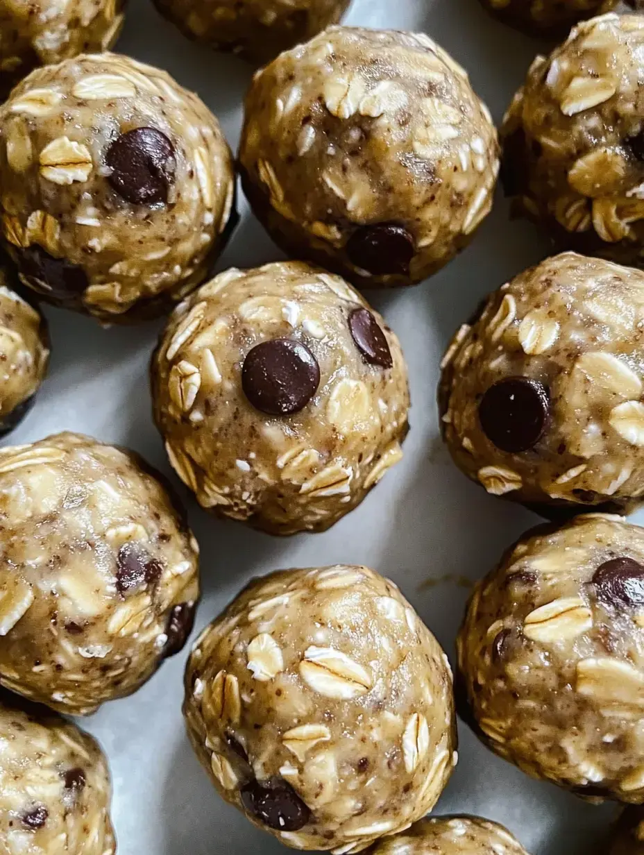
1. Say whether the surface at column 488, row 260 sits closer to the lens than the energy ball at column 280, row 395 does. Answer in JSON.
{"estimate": false}
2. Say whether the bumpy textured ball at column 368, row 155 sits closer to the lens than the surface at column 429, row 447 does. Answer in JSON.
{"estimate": true}
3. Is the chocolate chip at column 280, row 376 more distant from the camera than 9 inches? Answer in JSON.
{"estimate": false}
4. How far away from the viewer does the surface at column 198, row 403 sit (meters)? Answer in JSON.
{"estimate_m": 0.161}
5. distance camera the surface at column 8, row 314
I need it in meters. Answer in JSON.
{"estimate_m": 0.171}
